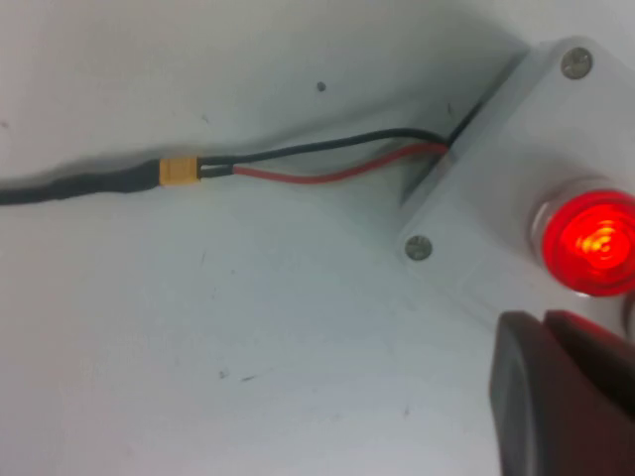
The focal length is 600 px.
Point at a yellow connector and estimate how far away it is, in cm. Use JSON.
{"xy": [180, 172], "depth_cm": 23.5}
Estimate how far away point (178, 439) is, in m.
0.27
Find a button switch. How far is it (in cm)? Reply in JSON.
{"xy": [595, 241], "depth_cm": 13.9}
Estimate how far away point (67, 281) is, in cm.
26.1
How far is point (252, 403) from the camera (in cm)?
26.1
